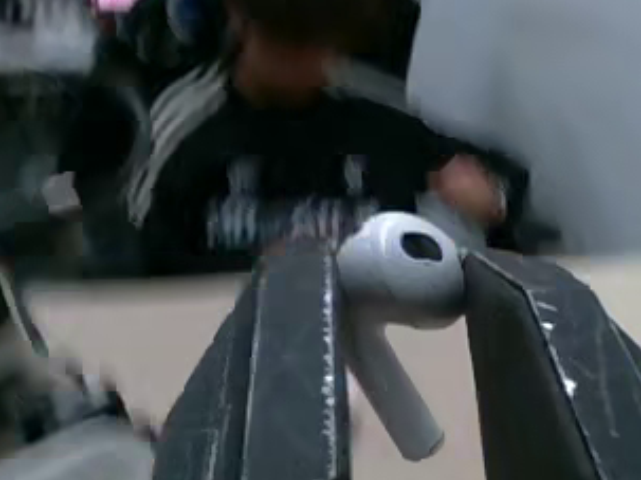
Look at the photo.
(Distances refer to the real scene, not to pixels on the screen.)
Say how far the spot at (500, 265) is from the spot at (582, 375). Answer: 19 mm
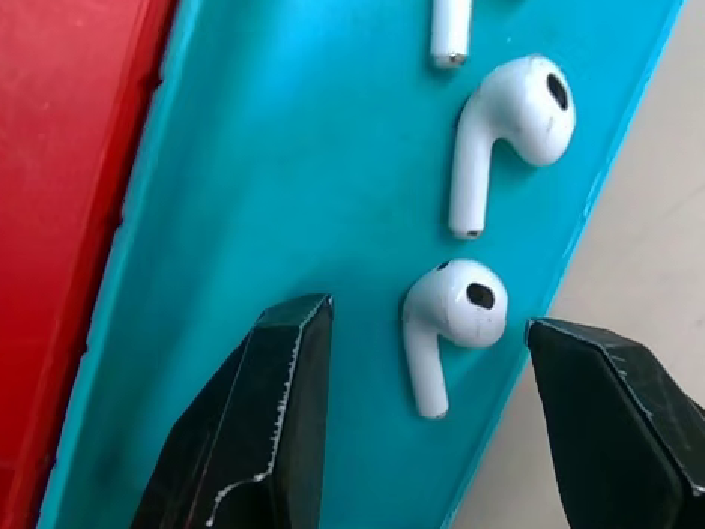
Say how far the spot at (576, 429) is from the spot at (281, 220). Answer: 56 mm
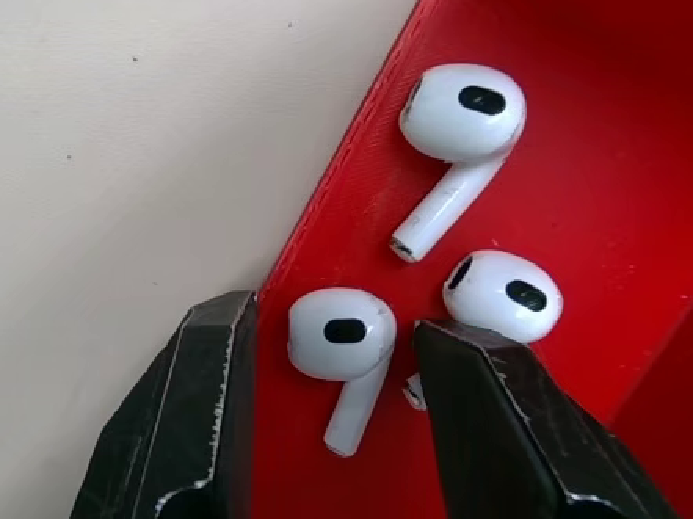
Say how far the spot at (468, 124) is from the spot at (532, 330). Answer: 32 mm
